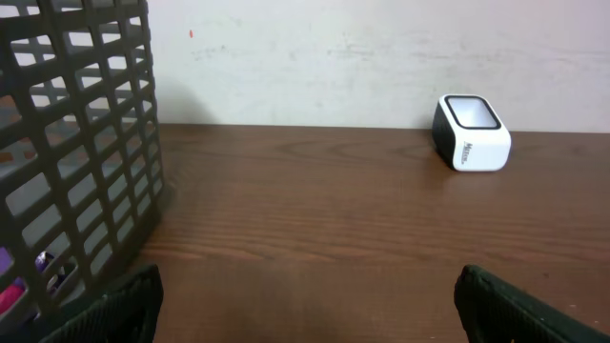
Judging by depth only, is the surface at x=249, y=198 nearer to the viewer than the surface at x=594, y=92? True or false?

true

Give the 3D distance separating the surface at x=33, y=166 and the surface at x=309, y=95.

18.1 inches

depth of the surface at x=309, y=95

23.0 inches

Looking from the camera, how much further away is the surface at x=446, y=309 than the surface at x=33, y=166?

3.9 inches

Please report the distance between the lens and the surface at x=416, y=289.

11.5 inches

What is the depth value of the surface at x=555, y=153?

21.3 inches

